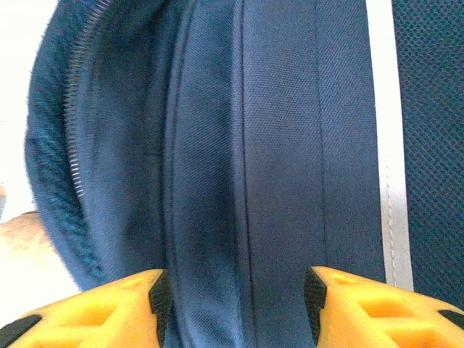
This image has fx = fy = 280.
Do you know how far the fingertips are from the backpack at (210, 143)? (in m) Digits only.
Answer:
0.054
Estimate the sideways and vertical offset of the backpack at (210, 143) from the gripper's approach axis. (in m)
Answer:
left by 0.010, up by 0.034
